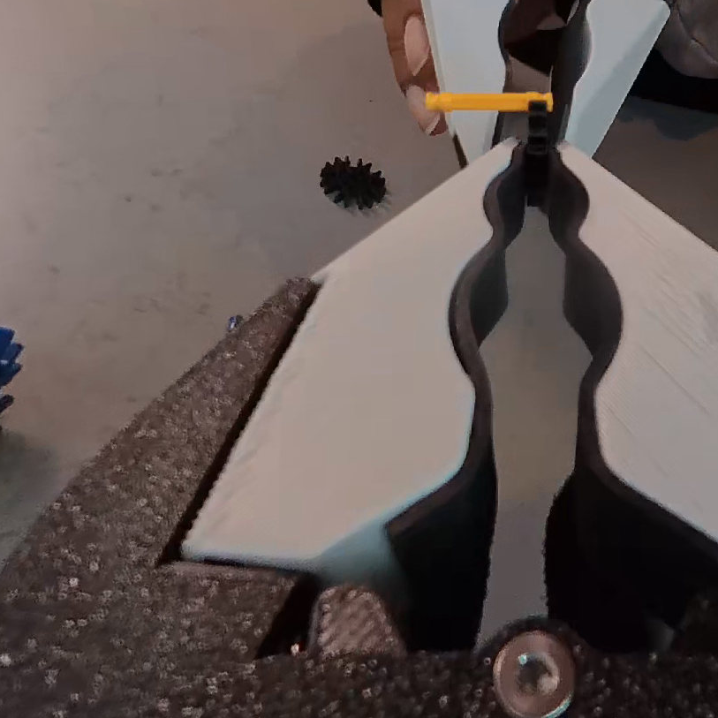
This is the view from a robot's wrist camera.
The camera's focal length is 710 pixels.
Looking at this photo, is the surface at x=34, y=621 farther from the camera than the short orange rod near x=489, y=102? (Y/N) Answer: N
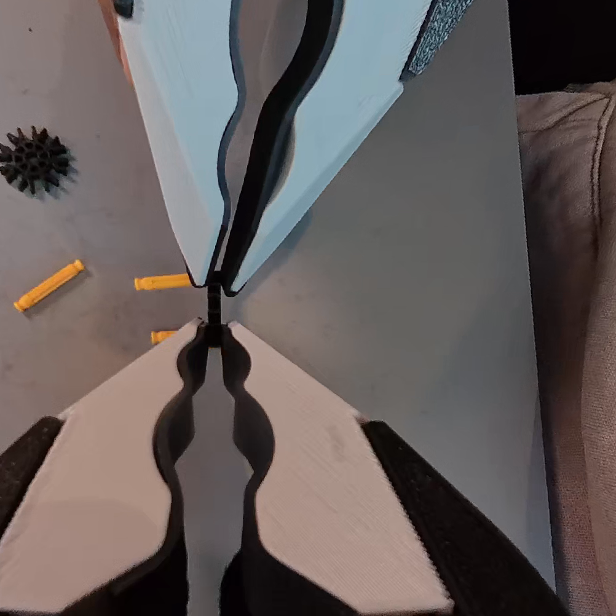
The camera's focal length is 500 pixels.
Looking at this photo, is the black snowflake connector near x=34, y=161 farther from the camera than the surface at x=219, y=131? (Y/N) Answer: Y
